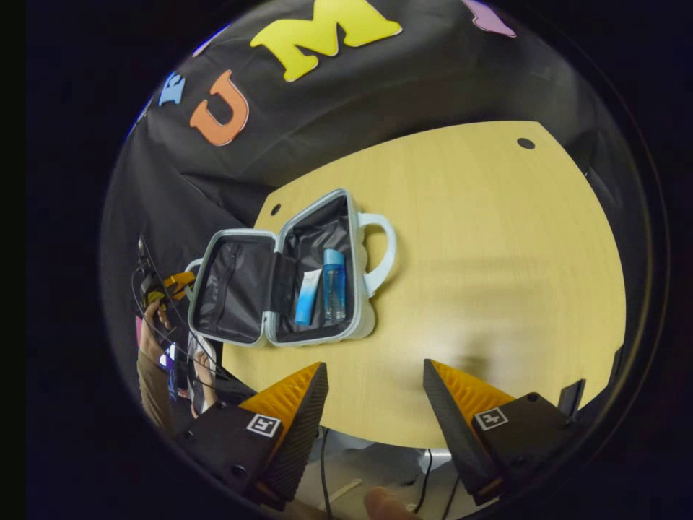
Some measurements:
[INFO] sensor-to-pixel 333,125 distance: 24.0 inches.
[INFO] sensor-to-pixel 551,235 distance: 10.4 inches.
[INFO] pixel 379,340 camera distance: 14.6 inches.
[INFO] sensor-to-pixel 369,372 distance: 13.9 inches.
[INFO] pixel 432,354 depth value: 12.1 inches.
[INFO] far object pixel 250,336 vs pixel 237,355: Pixel 237,355.
